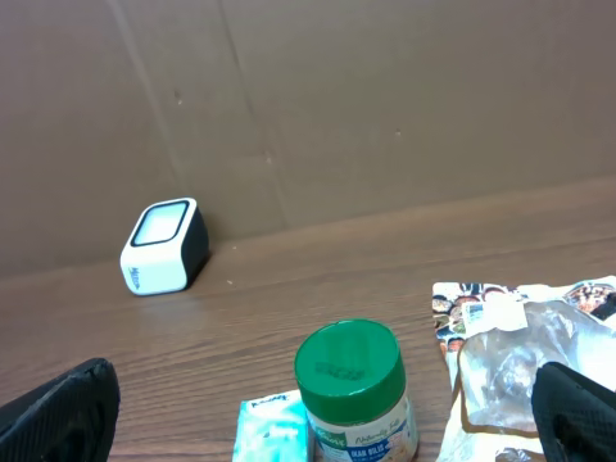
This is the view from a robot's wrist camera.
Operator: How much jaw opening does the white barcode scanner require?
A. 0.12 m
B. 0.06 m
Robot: A
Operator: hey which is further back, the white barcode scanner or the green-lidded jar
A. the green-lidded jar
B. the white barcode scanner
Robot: B
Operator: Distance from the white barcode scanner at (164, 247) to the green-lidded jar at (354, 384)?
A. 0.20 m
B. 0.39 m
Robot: B
